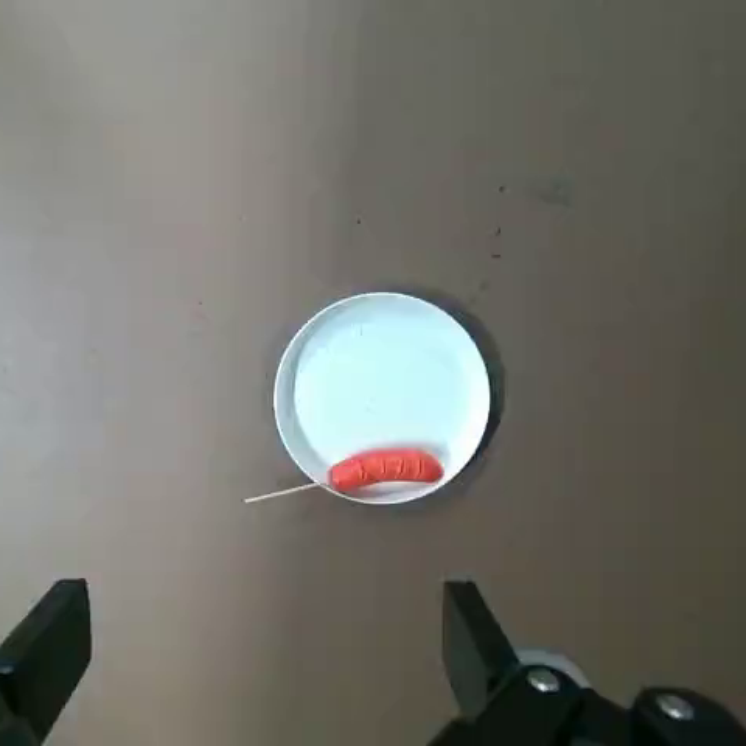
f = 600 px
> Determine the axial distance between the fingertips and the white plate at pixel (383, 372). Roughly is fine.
roughly 38cm
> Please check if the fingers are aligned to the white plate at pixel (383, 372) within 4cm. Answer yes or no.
no
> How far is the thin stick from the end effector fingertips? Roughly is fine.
roughly 39cm
